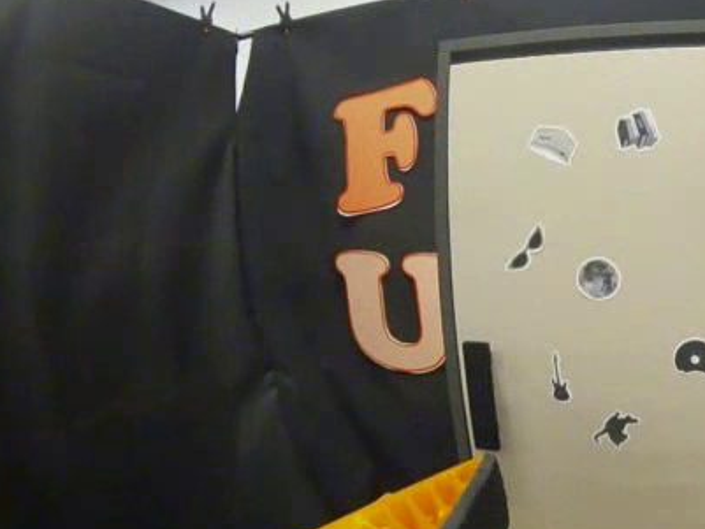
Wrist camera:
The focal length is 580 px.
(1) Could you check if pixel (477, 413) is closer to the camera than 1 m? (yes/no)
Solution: yes
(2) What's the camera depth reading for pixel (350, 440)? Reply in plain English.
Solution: Roughly 1.4 m.
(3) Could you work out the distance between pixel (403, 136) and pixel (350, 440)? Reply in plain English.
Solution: It comes to 0.8 m.
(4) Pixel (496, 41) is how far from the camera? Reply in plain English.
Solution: About 0.5 m from the camera.
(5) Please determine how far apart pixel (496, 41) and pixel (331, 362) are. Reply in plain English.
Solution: Straight line: 1.0 m.
